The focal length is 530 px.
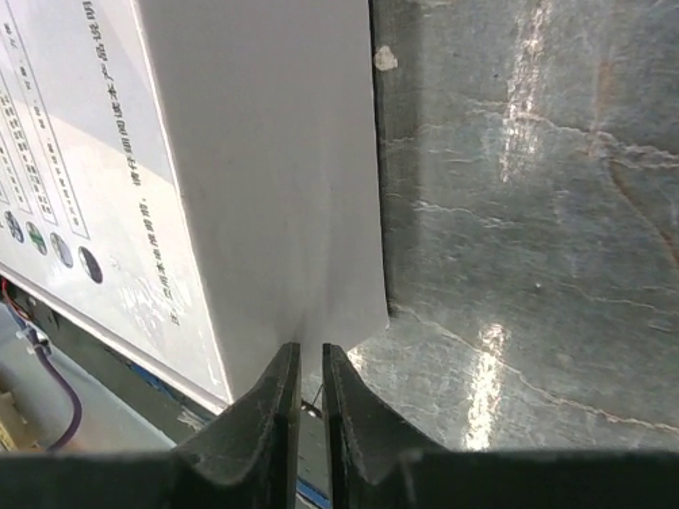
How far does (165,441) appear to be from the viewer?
0.258ft

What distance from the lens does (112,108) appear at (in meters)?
0.11

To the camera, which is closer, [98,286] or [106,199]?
[106,199]

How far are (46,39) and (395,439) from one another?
115 millimetres

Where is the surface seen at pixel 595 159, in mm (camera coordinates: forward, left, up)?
(118, -56, 21)

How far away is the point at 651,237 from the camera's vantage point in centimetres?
11.7

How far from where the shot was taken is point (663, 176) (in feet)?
0.36

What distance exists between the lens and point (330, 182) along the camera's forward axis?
0.14m

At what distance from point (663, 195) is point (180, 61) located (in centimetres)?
10.2

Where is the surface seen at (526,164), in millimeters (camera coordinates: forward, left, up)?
(128, -44, 21)

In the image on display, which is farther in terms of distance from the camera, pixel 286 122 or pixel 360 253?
pixel 360 253

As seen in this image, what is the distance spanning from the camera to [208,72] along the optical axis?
10.8cm

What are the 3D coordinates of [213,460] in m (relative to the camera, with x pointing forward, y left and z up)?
(0.069, 0.017, -0.028)

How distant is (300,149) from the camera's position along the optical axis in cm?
13.0

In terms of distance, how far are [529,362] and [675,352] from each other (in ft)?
0.12

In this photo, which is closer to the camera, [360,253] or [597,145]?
[597,145]

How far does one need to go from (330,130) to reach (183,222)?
0.05m

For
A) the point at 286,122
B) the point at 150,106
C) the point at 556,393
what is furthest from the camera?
the point at 556,393

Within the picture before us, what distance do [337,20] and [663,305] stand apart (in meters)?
0.10

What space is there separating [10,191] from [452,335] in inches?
6.23

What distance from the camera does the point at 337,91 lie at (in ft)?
0.45

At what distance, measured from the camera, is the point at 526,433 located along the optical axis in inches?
6.41

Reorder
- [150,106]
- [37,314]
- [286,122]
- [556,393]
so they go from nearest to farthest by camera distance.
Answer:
[150,106]
[286,122]
[556,393]
[37,314]
